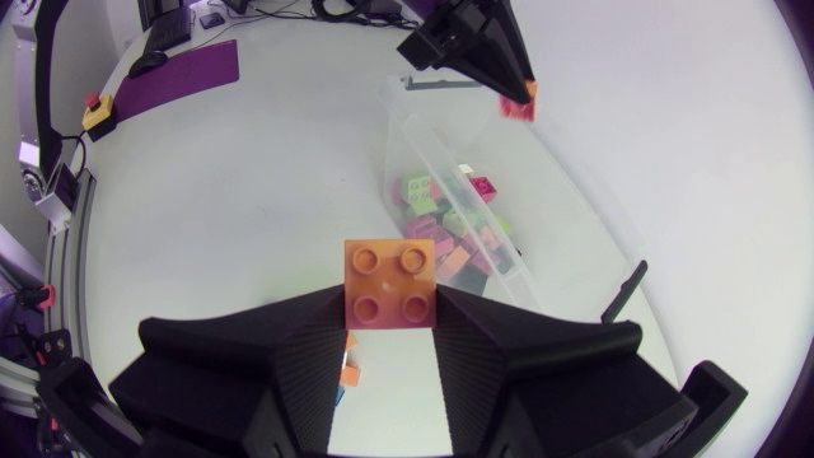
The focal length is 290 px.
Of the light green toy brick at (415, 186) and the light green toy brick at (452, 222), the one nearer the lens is the light green toy brick at (452, 222).
